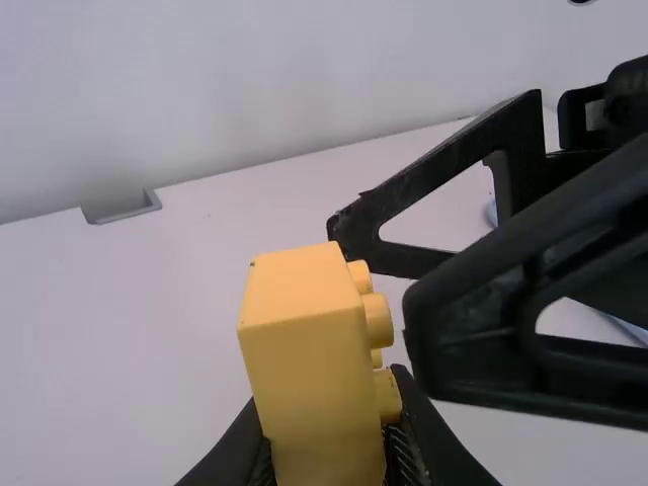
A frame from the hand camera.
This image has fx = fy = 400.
<question>how far the surface at column 221, row 52 from the surface at column 402, row 90
A rough figure will do.</question>
<answer>~283 millimetres</answer>
<question>Am I right that the surface at column 387, row 111 is closer to the camera than the surface at column 221, row 52, or not?</question>
<answer>no</answer>
<question>What's the distance from my viewpoint to the surface at column 65, row 112? A rough figure will do.</question>
<answer>~326 millimetres</answer>
<question>Estimate the distance that separates the surface at column 387, row 111 and the surface at column 65, row 112. A rough figure will do.</question>
<answer>~399 millimetres</answer>
<question>What's the depth to the surface at column 293, row 221? A rough figure will do.</question>
<answer>~407 millimetres</answer>
<question>Which has the larger depth value, the surface at column 616, row 76 or the surface at column 232, row 104?</question>
<answer>the surface at column 232, row 104</answer>
